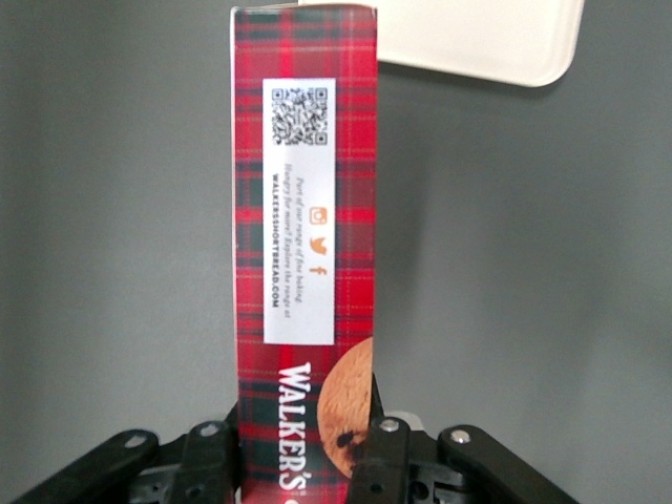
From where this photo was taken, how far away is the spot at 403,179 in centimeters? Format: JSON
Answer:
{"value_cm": 38.8}
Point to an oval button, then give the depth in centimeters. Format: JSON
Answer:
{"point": null, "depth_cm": null}
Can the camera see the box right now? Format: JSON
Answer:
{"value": true}
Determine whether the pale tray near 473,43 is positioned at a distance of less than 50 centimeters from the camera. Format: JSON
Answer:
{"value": true}
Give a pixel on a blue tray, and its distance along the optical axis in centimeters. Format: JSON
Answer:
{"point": null, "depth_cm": null}
